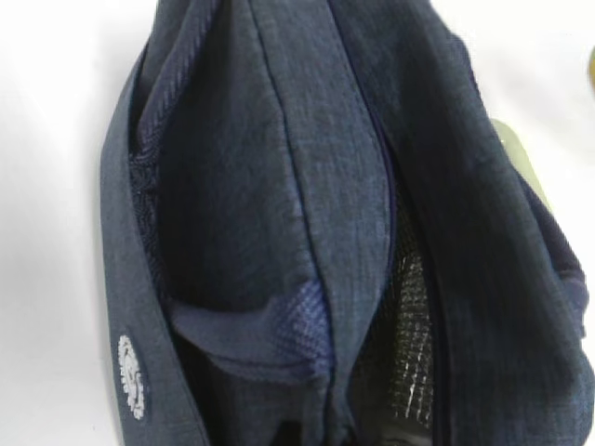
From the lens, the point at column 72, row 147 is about 31.9 cm away.
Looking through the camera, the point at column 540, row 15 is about 50.1 cm away.
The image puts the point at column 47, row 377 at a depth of 27.6 cm.
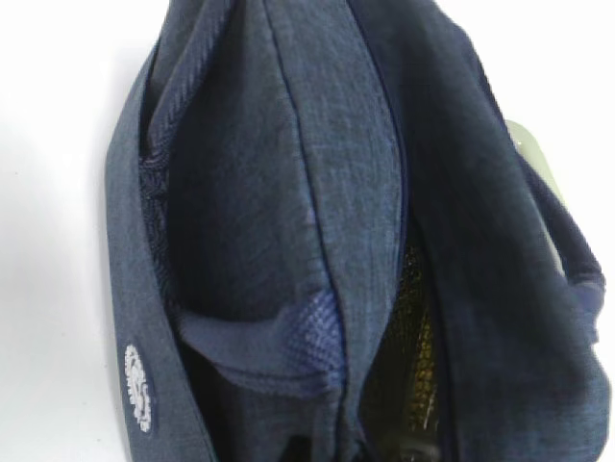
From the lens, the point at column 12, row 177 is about 30.4 cm away.
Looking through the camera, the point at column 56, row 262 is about 29.7 cm away.
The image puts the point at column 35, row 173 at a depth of 30.8 cm.
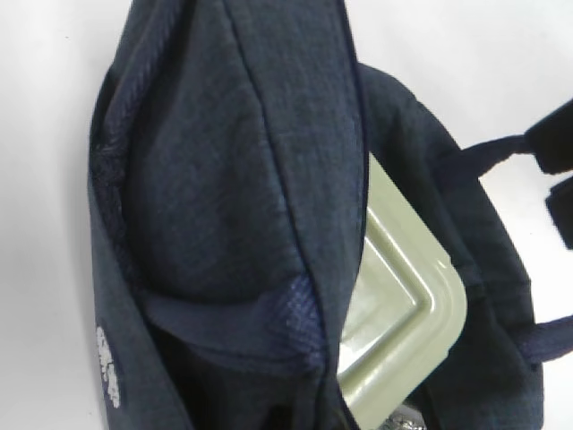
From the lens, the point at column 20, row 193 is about 30.0 cm away.
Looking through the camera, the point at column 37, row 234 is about 29.6 cm away.
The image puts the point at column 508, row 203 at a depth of 41.6 cm.
